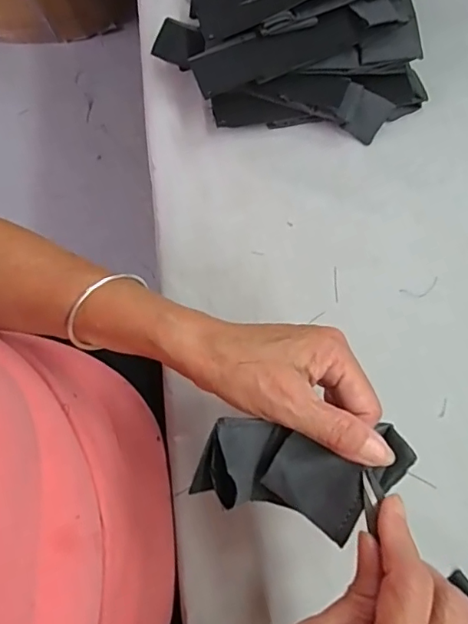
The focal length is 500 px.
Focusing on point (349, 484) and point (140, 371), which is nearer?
point (349, 484)

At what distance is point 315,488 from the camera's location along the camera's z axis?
0.269m

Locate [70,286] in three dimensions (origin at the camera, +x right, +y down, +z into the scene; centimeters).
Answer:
(-9.9, -1.8, 30.5)

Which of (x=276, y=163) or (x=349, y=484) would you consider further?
(x=276, y=163)

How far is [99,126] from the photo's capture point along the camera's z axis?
1.351 metres

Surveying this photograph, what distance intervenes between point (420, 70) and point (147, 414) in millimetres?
398

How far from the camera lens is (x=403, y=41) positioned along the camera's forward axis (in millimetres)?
422

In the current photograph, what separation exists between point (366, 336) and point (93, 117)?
121.5 cm

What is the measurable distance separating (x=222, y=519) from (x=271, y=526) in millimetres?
36

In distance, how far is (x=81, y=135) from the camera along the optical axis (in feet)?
4.456

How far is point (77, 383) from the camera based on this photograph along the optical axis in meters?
0.380

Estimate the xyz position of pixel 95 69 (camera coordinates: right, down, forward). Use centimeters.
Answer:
(-40.3, -71.7, 138.7)

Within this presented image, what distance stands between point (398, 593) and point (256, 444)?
0.295ft

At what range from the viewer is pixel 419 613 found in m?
0.210

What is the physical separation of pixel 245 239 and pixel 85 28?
130.4cm

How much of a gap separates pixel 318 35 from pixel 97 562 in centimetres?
43.6

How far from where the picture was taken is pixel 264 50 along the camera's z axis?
1.378 ft

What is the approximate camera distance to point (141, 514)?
0.366 meters

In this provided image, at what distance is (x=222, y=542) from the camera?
386mm

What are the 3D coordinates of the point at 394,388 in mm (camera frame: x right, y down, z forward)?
(127, 56, 399)
